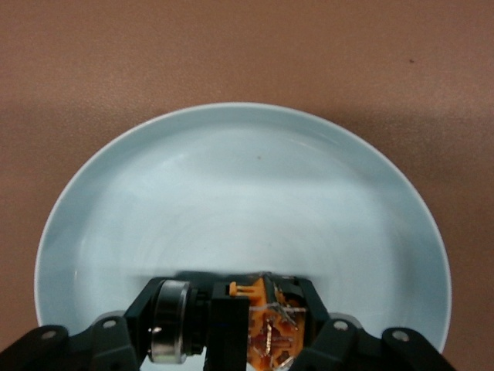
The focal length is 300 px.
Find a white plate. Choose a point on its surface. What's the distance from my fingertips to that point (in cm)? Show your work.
Where the fingertips would meet: at (230, 302), depth ~ 16.4 cm
White plate: at (227, 187), depth ~ 14.1 cm
Ahead = object depth - fingertip depth = 14.1 - 16.4 = -2.3 cm
Right of the fingertips ~ 0.0 cm
Down from the fingertips ~ -6.3 cm
Total distance = sqrt(ahead**2 + right**2 + down**2) = sqrt((-2.3)**2 + 0.0**2 + (-6.3)**2) = 6.7 cm
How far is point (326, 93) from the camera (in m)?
0.13
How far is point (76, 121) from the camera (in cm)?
14.1
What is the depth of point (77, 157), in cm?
14.4
